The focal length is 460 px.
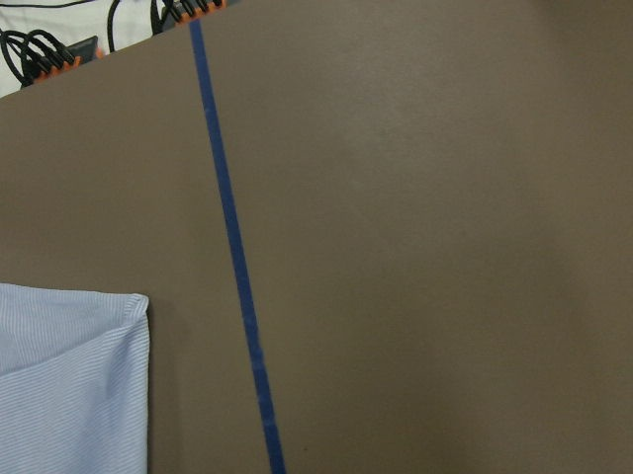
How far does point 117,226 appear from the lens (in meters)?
0.364

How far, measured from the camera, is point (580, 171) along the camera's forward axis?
0.295 m

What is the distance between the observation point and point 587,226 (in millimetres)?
288

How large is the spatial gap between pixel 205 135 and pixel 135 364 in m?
0.180

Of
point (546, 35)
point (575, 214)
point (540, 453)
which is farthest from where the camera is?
point (546, 35)

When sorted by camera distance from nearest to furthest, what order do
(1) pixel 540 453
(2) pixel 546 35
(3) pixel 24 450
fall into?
(1) pixel 540 453 < (2) pixel 546 35 < (3) pixel 24 450

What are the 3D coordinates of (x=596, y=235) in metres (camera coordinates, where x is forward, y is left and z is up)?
(0.286, -0.175, 0.000)

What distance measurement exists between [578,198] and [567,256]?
38 mm

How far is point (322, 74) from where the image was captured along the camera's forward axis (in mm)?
348

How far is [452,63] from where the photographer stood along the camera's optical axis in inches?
12.89

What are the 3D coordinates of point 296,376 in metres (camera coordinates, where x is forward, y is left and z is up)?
(0.310, 0.015, -0.096)

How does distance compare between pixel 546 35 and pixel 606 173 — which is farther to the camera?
pixel 546 35

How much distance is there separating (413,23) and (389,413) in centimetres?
27.8

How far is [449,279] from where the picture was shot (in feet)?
0.985

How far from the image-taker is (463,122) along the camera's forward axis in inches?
12.50

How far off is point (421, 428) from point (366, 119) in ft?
0.699

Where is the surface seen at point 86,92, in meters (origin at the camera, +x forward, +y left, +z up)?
(0.395, 0.200, 0.124)

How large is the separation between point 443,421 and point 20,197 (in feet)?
1.245

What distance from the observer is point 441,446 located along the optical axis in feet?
0.928

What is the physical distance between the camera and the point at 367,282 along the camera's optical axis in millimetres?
312

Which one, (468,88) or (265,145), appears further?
(265,145)

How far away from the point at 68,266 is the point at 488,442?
0.332 meters

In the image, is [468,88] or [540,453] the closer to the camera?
[540,453]
